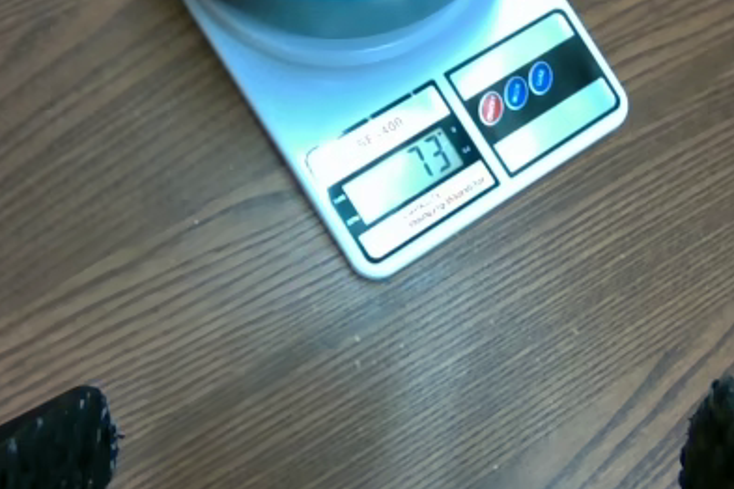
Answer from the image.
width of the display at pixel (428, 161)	1.9 cm
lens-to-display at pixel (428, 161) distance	26.6 cm
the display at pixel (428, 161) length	5.0 cm
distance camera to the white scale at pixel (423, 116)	26.8 cm
